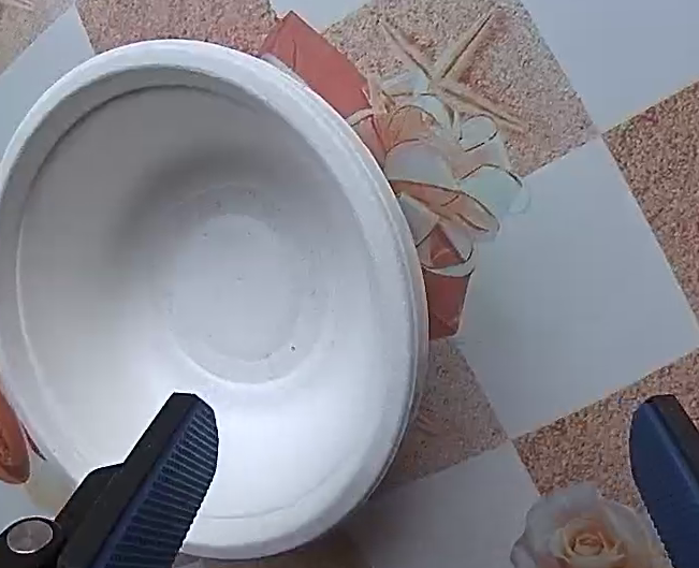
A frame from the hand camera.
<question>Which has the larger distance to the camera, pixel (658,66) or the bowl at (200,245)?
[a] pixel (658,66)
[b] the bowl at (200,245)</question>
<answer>[b] the bowl at (200,245)</answer>
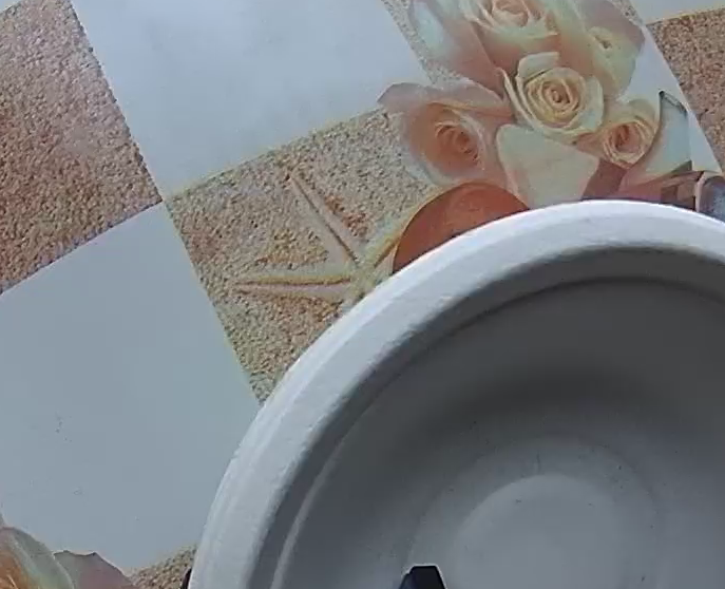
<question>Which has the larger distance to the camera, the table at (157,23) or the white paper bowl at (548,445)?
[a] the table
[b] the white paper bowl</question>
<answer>[a] the table</answer>
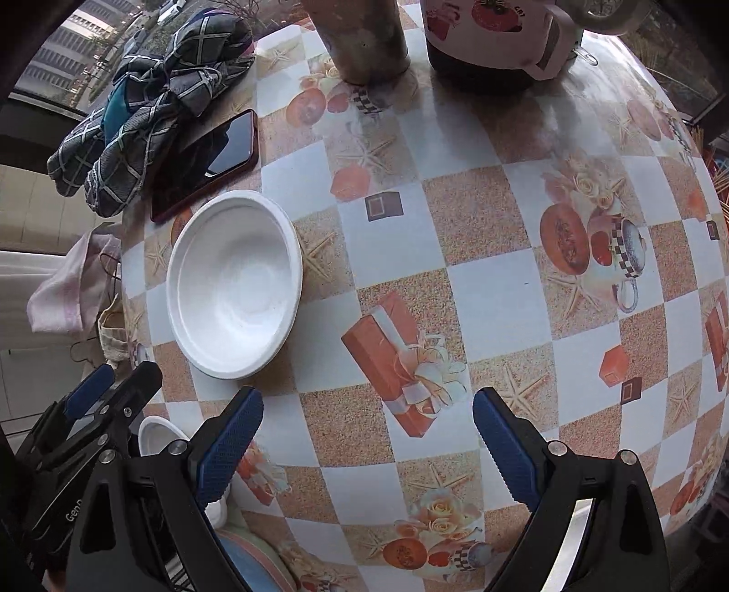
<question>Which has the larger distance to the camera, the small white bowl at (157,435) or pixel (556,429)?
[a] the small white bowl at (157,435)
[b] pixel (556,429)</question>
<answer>[a] the small white bowl at (157,435)</answer>
